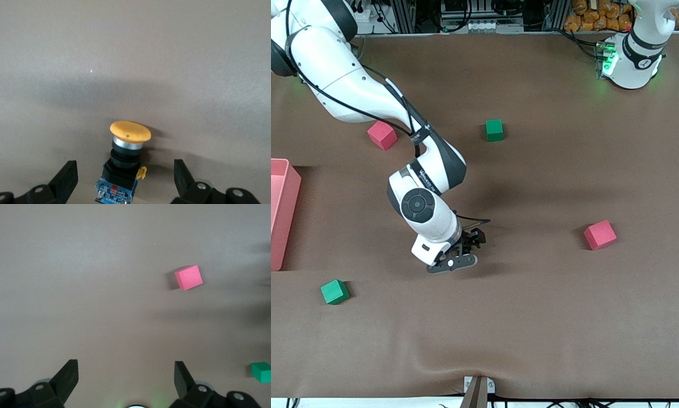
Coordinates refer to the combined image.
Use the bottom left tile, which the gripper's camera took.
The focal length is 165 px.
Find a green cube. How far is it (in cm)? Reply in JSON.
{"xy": [261, 371], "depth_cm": 57.7}
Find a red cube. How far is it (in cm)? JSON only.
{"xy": [188, 277], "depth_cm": 49.4}
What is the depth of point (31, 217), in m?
0.520
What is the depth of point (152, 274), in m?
0.553
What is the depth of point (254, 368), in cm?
61.3
